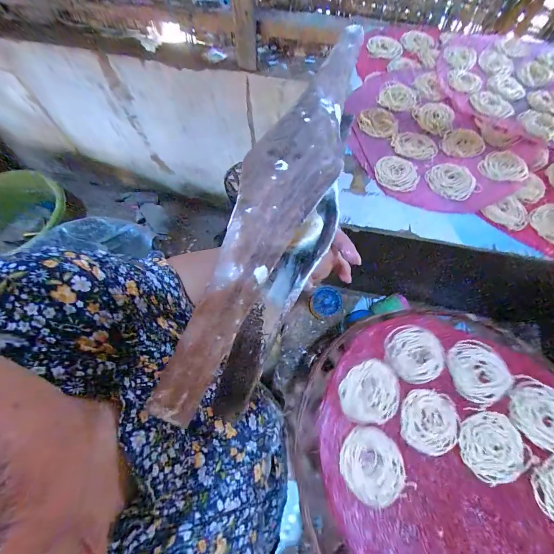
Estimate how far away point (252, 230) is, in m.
0.176
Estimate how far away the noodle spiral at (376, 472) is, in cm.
35.6
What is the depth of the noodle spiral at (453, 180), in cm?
49.5
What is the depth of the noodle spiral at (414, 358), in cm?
40.9
